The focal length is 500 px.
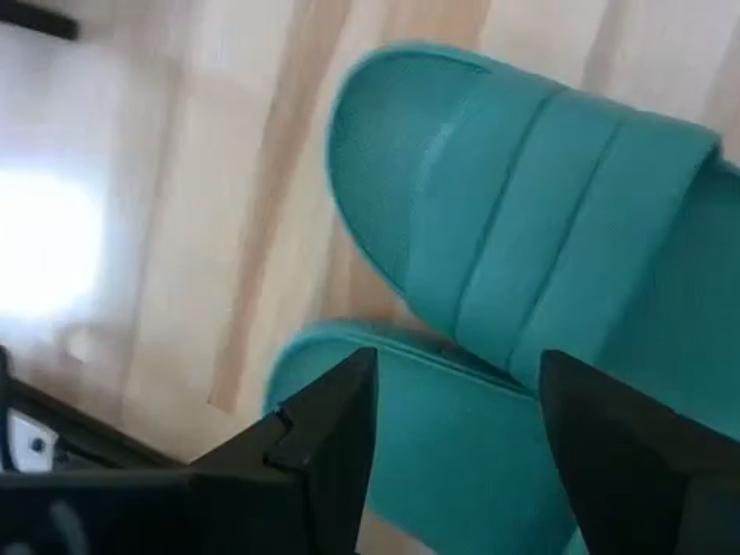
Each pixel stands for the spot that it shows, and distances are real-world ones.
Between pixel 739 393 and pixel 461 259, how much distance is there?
0.125 meters

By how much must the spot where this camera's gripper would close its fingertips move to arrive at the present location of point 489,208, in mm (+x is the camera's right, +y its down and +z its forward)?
(22, -45, 66)

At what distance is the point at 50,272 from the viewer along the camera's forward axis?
306mm

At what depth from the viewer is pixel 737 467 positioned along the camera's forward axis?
0.054 m

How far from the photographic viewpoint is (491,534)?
0.224m

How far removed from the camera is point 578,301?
0.526 ft

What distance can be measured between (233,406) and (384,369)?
0.347 feet

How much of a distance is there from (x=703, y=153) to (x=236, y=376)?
24.3cm

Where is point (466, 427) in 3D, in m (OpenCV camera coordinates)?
(0.044, 0.068, 0.222)

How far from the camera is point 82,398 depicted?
1.031ft

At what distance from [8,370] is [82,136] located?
0.144m

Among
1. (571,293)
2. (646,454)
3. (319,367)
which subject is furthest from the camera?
(319,367)

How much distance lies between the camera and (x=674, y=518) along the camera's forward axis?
57mm

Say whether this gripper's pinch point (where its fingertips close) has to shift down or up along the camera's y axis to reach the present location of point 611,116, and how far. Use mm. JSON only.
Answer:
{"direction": "up", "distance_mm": 72}

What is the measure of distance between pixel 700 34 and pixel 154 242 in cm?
28.5

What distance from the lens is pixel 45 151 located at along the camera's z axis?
294 mm

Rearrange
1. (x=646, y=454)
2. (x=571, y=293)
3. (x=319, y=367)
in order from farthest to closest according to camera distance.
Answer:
1. (x=319, y=367)
2. (x=571, y=293)
3. (x=646, y=454)

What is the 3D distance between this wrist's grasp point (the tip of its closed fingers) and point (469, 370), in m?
0.112

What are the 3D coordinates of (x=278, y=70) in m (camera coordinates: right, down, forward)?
(-0.045, -0.103, 0.253)

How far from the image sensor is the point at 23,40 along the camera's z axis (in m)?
0.285

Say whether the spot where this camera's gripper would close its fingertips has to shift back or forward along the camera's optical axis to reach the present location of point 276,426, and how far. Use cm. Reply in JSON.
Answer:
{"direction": "back", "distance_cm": 3.8}

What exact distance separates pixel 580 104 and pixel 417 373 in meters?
0.129

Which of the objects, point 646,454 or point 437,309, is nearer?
point 646,454

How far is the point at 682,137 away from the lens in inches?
5.65

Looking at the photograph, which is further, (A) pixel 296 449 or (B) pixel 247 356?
(B) pixel 247 356

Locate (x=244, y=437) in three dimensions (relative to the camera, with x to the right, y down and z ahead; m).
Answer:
(-0.017, 0.021, 0.068)

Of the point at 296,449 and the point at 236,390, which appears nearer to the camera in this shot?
the point at 296,449
